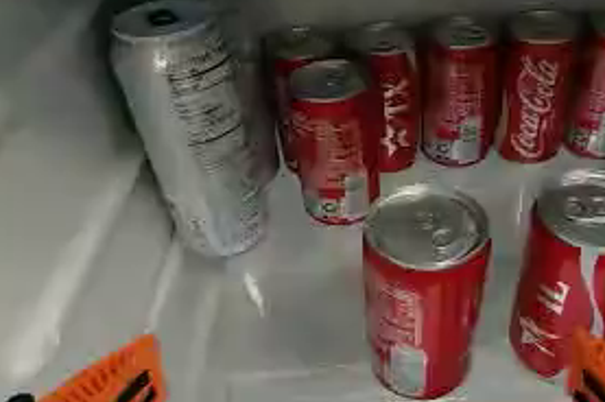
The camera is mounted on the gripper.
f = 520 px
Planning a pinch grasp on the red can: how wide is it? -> About 5.2 centimeters.
